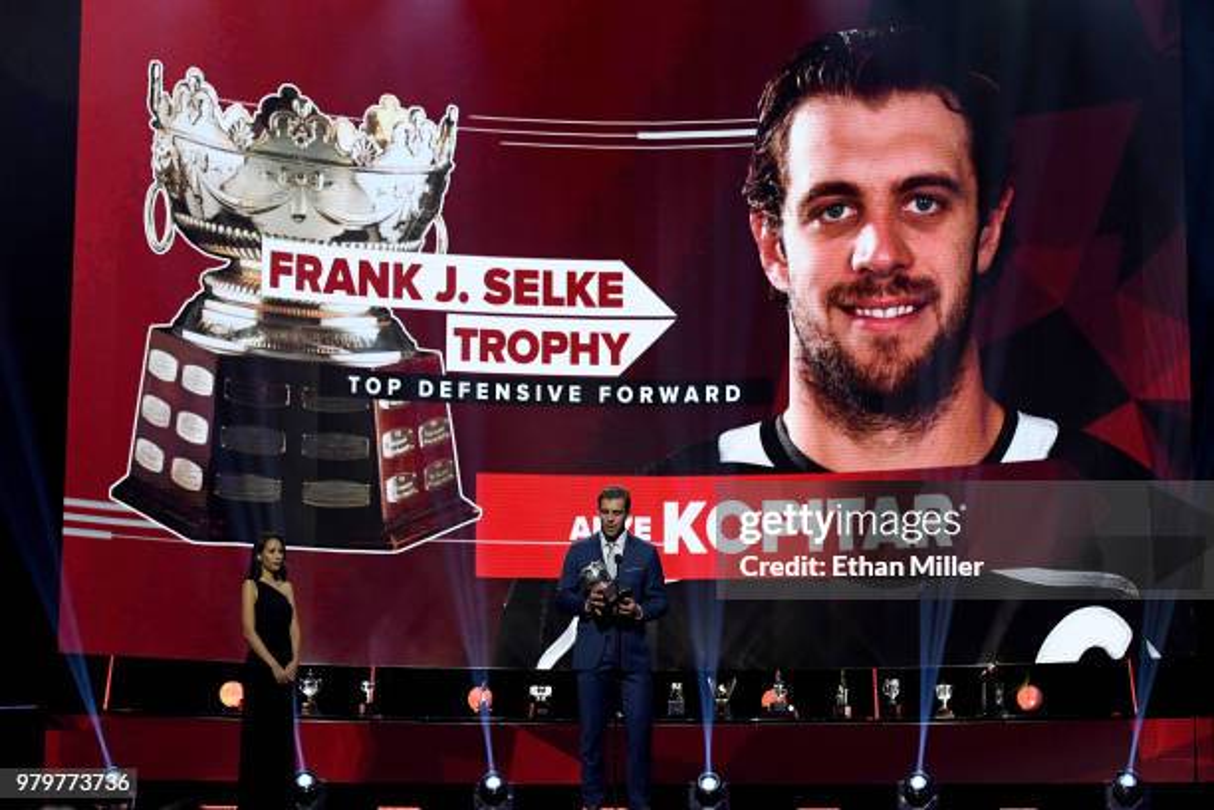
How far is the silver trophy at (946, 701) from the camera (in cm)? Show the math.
Opposite edges: (945, 683), (945, 719)
Actual span ≈ 17.6 cm
Span in pixels = 719 - 683 = 36 px
Focal length ≈ 1730 px
Distance = focal length * actual span / span in pixels = 1730 * 17.6 / 36 = 845.8 cm
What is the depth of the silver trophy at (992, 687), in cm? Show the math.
Opposite edges: (992, 663), (994, 717)
Actual span ≈ 26.4 cm
Span in pixels = sqrt((994 - 992)^2 + (717 - 663)^2) = 54 px
Distance = focal length * actual span / span in pixels = 1730 * 26.4 / 54 = 845.8 cm
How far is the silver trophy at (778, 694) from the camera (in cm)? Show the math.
Opposite edges: (775, 670), (790, 719)
Actual span ≈ 24.8 cm
Span in pixels = sqrt((790 - 775)^2 + (719 - 670)^2) = 51 px
Distance = focal length * actual span / span in pixels = 1730 * 24.8 / 51 = 841.3 cm
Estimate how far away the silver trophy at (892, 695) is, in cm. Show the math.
Opposite edges: (892, 675), (892, 720)
Actual span ≈ 21.5 cm
Span in pixels = 720 - 675 = 45 px
Distance = focal length * actual span / span in pixels = 1730 * 21.5 / 45 = 826.6 cm
